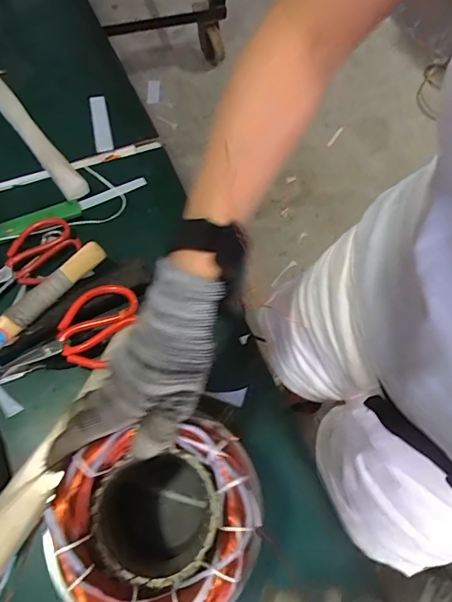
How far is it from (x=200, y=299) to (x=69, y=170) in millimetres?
378

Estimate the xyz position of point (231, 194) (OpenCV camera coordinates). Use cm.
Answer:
(0.4, -7.5, 30.8)

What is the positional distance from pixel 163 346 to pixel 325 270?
0.257 metres

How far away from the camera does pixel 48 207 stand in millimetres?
563

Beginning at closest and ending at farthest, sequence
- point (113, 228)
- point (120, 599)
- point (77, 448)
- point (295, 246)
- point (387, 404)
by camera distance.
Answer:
point (120, 599) → point (77, 448) → point (387, 404) → point (113, 228) → point (295, 246)

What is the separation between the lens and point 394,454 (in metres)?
0.407

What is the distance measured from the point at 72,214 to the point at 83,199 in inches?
1.15

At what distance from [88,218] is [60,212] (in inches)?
1.44

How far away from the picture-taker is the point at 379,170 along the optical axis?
1492 millimetres

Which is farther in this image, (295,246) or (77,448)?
(295,246)

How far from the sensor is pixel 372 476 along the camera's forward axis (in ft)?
1.528

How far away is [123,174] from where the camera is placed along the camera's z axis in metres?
0.607

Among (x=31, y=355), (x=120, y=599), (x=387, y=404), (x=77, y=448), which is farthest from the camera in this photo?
(x=31, y=355)

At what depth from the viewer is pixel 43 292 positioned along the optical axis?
18.85 inches

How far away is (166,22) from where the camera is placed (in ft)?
4.946

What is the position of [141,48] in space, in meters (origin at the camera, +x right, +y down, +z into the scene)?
(-0.329, -0.989, 1.685)

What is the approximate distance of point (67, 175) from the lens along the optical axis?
0.572 meters

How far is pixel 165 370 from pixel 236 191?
0.133 meters

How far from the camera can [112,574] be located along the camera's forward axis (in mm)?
308

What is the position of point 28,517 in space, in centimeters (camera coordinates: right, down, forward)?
(-19.0, 20.8, 42.2)

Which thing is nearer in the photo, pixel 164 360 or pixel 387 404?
pixel 164 360

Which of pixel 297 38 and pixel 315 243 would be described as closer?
pixel 297 38

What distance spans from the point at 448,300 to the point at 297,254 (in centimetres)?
112.3
